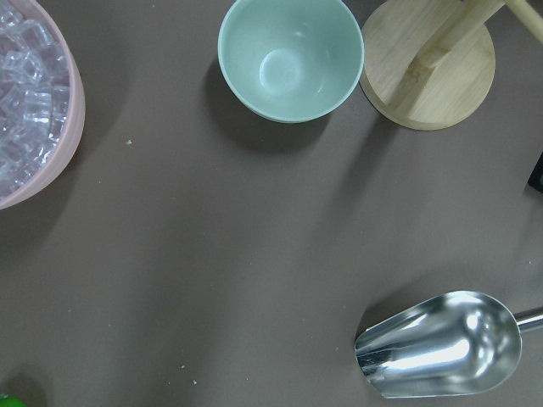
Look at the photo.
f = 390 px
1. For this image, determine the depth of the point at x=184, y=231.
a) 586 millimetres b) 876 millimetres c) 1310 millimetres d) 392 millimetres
d)
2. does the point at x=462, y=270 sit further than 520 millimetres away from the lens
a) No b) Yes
a)
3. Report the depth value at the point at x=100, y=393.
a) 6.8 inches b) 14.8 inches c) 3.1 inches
b)
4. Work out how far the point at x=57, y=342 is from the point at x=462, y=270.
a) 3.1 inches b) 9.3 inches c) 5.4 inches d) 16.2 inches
d)
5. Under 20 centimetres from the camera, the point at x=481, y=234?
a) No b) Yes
a)
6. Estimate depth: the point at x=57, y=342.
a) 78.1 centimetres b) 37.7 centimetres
b)
